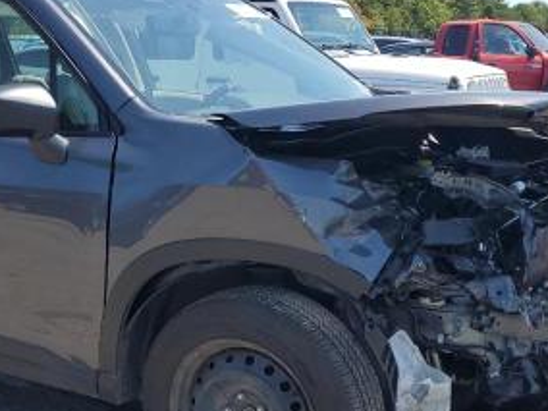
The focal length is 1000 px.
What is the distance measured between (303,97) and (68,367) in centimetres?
147

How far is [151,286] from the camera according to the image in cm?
352

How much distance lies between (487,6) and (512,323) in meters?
77.7

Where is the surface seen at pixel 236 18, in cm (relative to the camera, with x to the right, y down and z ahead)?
(-18, -84, 463)

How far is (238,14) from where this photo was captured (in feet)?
15.4

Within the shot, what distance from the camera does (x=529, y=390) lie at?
11.2 ft

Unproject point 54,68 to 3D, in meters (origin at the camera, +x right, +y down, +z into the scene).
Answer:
(-0.81, -0.51, 3.71)

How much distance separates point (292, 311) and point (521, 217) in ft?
2.73

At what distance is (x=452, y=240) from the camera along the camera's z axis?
3304 millimetres

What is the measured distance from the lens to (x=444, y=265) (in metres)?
3.33

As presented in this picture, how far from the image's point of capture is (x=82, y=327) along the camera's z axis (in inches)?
142

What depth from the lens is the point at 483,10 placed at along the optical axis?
253 ft

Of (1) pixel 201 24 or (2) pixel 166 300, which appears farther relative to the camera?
(1) pixel 201 24

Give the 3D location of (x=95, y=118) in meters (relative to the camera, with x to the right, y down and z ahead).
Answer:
(-0.64, -0.31, 3.59)

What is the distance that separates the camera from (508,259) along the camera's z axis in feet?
11.2

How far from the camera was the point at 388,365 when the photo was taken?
127 inches

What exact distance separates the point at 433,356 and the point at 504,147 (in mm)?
998

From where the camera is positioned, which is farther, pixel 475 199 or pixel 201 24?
pixel 201 24

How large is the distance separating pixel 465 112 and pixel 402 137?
354 millimetres

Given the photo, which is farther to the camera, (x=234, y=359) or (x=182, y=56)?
(x=182, y=56)

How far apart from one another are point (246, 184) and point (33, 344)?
1.12m
